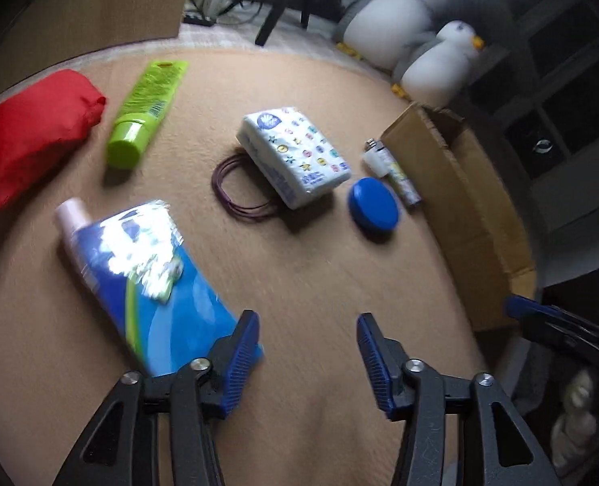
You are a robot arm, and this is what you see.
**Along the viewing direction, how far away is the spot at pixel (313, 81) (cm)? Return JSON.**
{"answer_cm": 26.8}

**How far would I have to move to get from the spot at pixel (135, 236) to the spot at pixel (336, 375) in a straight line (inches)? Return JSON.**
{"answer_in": 5.8}

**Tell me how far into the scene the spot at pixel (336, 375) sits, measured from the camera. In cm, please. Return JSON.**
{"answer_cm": 14.6}

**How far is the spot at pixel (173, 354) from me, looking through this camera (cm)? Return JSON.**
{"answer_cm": 10.0}

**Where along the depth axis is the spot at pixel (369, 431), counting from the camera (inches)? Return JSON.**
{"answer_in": 5.4}

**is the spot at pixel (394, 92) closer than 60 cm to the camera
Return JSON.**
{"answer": true}

